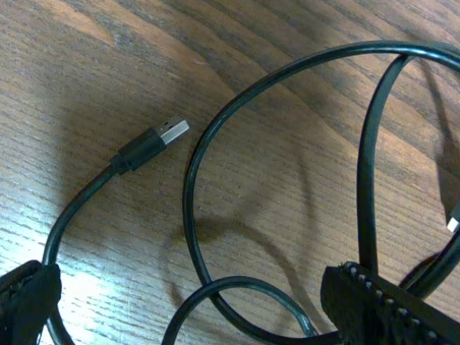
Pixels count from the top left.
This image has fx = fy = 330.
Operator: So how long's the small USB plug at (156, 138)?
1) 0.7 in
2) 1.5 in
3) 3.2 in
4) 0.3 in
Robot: 2
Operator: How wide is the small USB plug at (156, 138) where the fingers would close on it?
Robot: 0.4 in
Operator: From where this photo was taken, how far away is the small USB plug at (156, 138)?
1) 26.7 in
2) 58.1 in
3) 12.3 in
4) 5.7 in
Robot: 4
